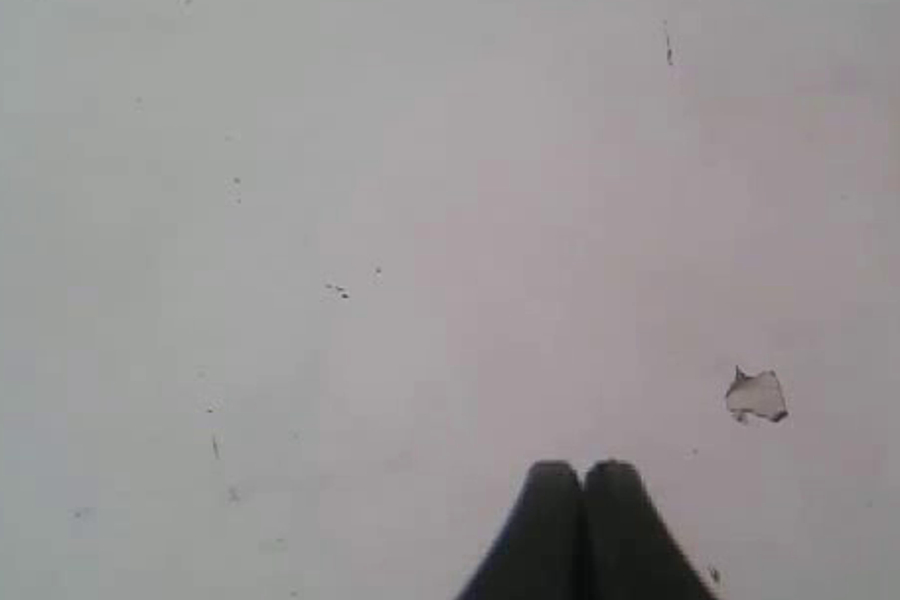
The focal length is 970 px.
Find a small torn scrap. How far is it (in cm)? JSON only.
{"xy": [754, 395], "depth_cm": 31.8}
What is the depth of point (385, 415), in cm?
28.7
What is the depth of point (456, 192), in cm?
36.8
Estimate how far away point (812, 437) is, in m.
0.31
